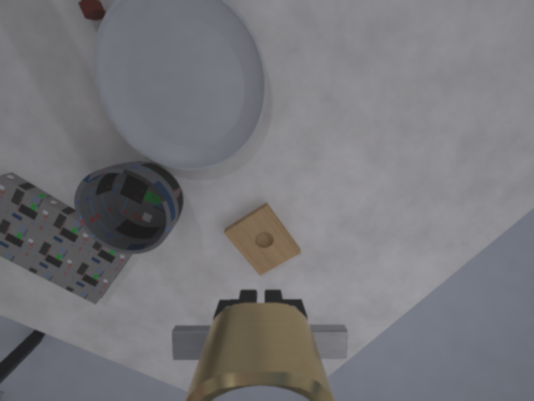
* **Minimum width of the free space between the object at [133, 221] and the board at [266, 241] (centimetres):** 5.9
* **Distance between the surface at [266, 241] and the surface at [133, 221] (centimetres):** 18.0
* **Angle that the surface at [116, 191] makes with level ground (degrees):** 2
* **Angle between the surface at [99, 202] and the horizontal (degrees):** 86
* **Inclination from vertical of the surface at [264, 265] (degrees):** 90
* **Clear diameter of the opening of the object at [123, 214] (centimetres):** 9.2
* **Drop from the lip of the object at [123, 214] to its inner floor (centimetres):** 5.0
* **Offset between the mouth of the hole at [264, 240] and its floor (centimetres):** 0.9
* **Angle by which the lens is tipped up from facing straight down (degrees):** 21
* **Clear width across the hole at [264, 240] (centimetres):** 2.5
